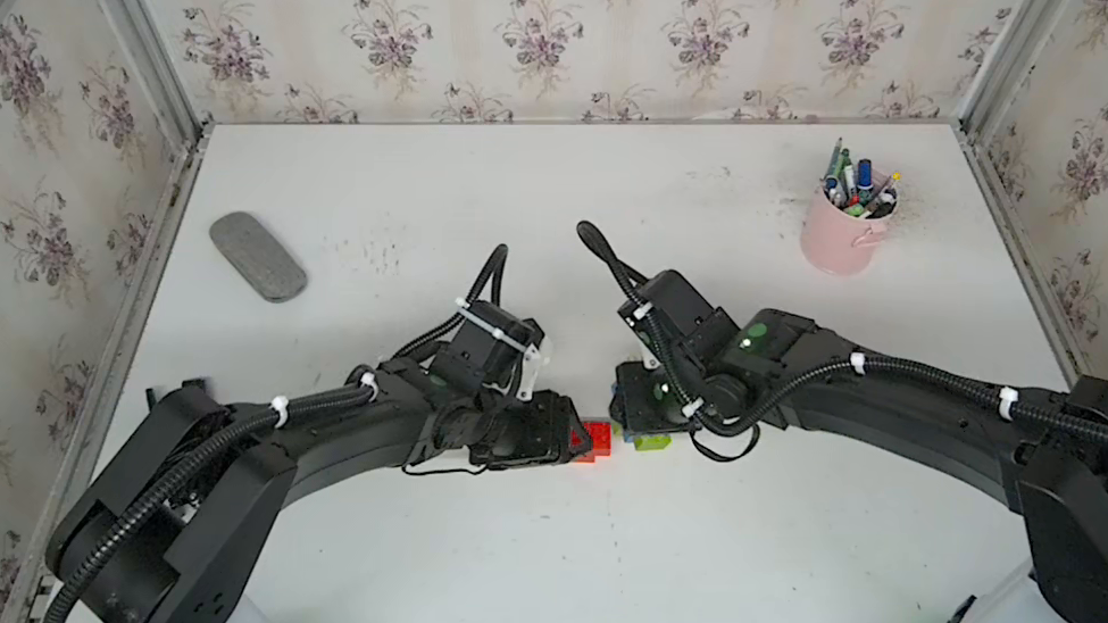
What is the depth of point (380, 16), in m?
1.125
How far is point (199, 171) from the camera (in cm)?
116.9
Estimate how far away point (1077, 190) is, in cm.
105.9
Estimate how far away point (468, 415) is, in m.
0.684
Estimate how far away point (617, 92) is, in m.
1.229
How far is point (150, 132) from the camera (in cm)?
116.8
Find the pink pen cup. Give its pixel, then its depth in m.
(844, 218), 0.979 m
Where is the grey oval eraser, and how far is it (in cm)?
(252, 249), 104.0 cm
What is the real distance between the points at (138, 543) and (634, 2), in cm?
87.4
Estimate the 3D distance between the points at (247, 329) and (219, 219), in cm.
16.3
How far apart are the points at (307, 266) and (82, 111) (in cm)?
32.4
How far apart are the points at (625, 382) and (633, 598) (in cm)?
22.4
